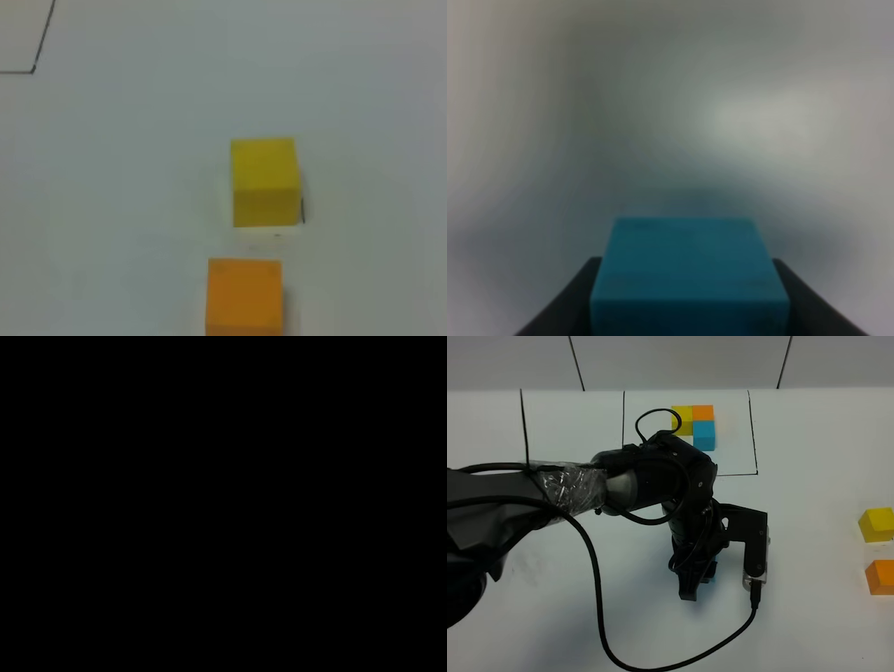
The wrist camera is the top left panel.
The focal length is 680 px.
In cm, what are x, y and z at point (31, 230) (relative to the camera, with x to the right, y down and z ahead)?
(-12.3, 4.0, 42.9)

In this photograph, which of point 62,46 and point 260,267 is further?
point 62,46

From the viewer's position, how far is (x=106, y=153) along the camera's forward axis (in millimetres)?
474

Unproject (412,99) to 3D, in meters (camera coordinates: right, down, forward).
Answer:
(0.138, -0.050, 0.513)

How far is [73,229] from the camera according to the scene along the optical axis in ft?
1.412

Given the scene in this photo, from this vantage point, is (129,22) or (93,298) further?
(129,22)

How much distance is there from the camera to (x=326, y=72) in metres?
0.531

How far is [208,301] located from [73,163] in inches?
6.39

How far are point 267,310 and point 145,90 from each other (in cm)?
22.4

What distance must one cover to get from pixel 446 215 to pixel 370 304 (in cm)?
8.6

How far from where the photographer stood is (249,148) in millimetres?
428

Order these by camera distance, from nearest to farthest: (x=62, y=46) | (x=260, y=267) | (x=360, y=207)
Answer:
(x=260, y=267) → (x=360, y=207) → (x=62, y=46)

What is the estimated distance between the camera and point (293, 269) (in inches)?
16.34

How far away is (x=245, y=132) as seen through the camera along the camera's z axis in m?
0.488

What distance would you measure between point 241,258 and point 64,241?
0.112 meters

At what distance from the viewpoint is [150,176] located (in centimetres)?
46.1

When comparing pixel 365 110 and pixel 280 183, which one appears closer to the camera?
pixel 280 183

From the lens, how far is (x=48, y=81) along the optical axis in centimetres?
52.0

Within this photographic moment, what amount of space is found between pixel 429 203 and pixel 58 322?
24.6cm

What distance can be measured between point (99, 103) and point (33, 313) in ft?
0.581

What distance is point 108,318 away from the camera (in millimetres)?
389

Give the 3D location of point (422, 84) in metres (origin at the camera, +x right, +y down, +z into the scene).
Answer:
(0.148, -0.062, 0.524)

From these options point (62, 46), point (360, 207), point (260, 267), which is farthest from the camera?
point (62, 46)
